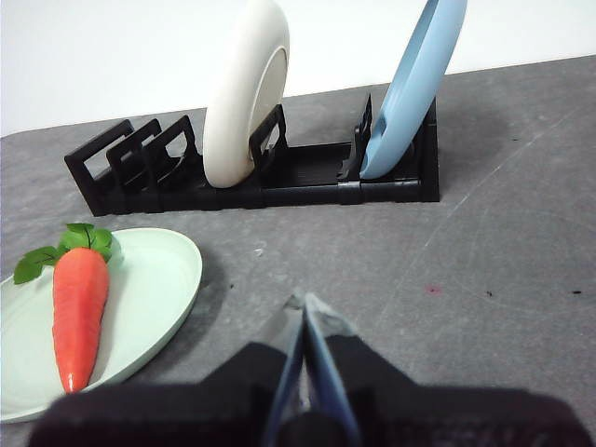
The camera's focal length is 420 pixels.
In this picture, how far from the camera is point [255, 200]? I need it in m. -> approximately 0.446 metres
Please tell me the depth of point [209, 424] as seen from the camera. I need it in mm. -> approximately 52 millimetres
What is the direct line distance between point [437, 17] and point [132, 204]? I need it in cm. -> approximately 37.1 centimetres
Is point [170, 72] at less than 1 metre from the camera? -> yes
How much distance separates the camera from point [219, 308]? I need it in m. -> approximately 0.328 metres
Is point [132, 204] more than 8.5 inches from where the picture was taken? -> yes
